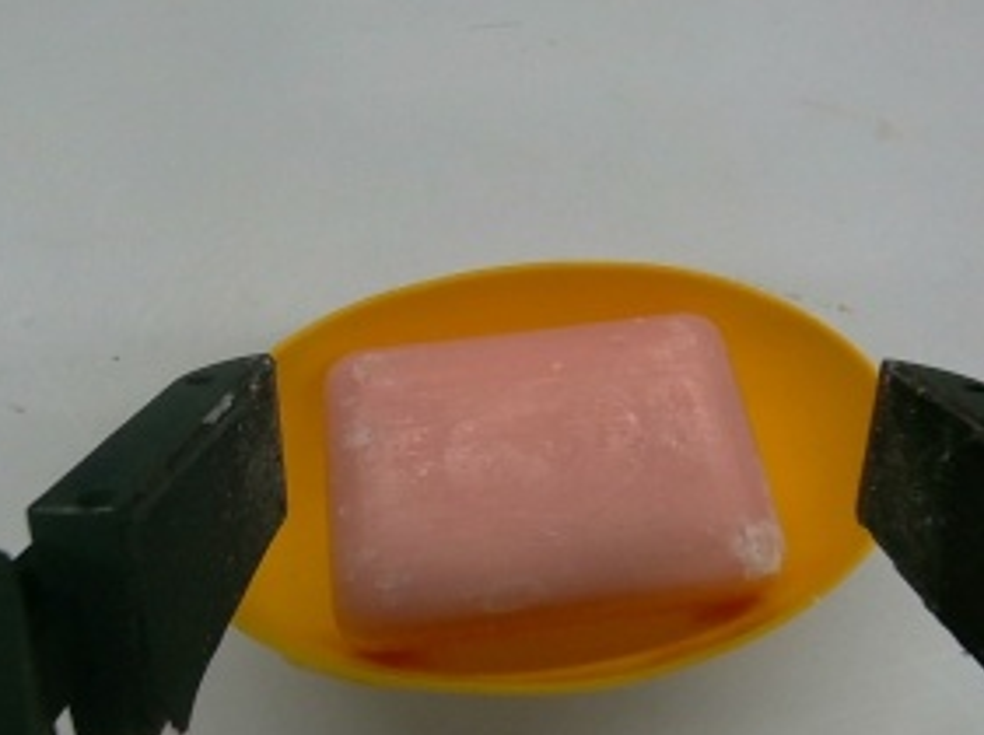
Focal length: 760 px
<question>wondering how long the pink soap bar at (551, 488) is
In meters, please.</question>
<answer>It's 0.073 meters long.</answer>
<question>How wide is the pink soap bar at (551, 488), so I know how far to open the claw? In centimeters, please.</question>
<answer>About 4.9 centimeters.</answer>
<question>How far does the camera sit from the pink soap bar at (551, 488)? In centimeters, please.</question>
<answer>Somewhere near 12.8 centimeters.</answer>
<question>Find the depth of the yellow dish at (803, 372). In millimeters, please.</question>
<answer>I'd estimate 146 millimeters.</answer>
